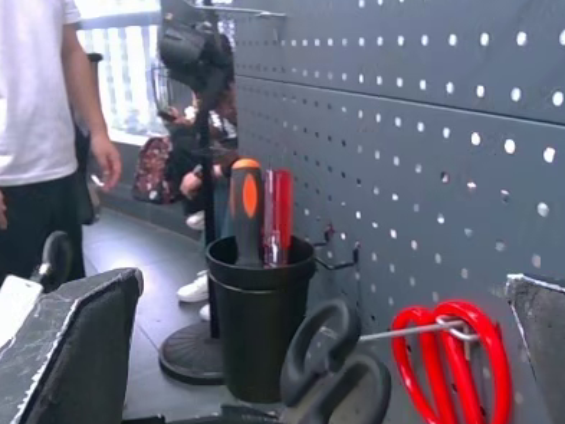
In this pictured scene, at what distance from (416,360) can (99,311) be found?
0.302 m

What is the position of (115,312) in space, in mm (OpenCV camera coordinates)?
(-27, 16, 91)

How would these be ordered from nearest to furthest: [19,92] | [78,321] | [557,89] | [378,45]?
[78,321] < [557,89] < [378,45] < [19,92]

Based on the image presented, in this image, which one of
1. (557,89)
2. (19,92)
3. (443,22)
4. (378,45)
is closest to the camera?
(557,89)

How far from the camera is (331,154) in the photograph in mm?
459

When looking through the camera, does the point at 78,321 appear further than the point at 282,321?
No

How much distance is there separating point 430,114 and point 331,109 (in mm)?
132

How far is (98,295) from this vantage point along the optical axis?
8.6 centimetres

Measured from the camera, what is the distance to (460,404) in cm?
32.1

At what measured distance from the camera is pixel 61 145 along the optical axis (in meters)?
1.178

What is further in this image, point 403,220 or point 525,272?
point 403,220

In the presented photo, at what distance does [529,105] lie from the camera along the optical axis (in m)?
0.255

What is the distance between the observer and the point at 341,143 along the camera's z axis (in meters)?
0.442

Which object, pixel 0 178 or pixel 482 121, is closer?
pixel 482 121

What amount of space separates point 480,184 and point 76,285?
24.6cm

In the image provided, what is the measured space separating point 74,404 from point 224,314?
36.6cm

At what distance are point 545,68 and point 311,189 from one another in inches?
10.90

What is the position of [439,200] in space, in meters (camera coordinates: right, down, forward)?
(0.091, -0.006, 0.331)

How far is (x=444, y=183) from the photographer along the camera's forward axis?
0.323m

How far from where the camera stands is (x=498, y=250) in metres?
0.289

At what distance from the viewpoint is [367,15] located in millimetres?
378

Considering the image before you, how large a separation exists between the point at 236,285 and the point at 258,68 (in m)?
0.278

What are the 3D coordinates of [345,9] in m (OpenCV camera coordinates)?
(0.045, -0.143, 0.405)
